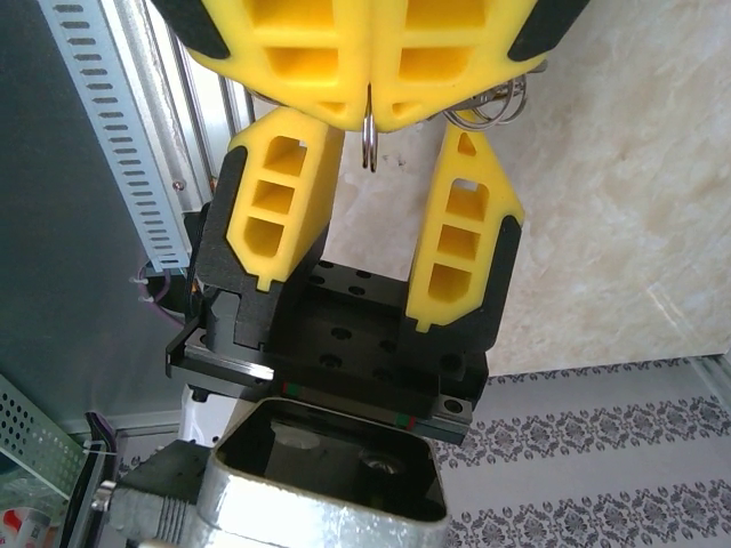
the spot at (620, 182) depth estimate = 47.4 centimeters
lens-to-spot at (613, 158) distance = 45.3 centimeters
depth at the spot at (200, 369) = 13.9 centimeters
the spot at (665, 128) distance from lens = 43.6 centimeters
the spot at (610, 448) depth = 70.0 centimeters
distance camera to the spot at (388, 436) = 11.5 centimeters
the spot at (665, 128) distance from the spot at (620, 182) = 6.4 centimeters
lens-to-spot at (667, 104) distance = 41.8 centimeters
